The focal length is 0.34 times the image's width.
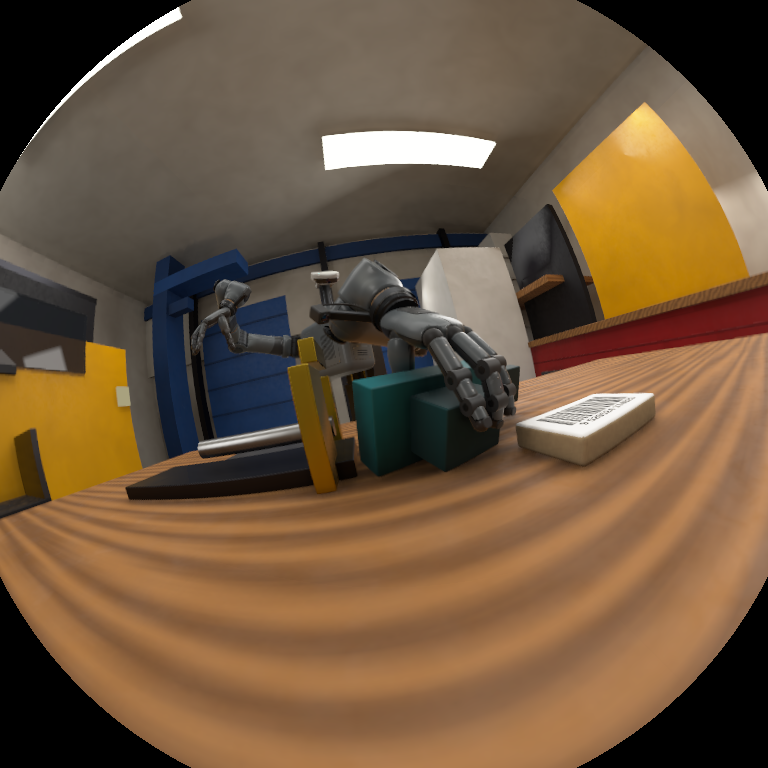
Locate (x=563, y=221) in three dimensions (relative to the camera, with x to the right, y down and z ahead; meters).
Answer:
(2.196, -1.988, 2.186)

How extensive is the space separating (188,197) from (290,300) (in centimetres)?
210.3

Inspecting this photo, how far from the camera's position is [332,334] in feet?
1.32

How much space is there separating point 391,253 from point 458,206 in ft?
4.25

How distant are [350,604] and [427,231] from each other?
15.094 feet

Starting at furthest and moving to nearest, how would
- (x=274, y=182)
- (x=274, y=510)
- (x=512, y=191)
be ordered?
(x=512, y=191), (x=274, y=182), (x=274, y=510)

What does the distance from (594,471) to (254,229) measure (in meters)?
3.81

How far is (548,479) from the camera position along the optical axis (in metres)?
0.14

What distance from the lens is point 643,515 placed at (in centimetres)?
6.6

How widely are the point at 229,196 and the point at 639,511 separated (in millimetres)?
3367

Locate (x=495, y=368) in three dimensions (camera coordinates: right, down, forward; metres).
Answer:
(0.093, -0.013, 0.202)

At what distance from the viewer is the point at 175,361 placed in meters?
2.49

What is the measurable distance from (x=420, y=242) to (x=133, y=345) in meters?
5.10

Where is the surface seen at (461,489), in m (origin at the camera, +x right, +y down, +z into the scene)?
(0.056, 0.077, 0.172)

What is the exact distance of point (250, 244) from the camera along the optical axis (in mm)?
2995

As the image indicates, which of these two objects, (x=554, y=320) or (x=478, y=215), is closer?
(x=554, y=320)

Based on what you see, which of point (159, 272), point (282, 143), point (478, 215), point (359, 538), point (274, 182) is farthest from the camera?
point (478, 215)

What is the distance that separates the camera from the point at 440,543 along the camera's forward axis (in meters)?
0.11

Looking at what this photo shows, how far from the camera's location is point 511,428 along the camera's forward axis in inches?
11.68

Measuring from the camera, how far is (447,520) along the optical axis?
0.443ft

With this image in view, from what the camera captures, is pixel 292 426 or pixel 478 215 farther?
pixel 478 215

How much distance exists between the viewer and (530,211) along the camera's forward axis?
2654 mm
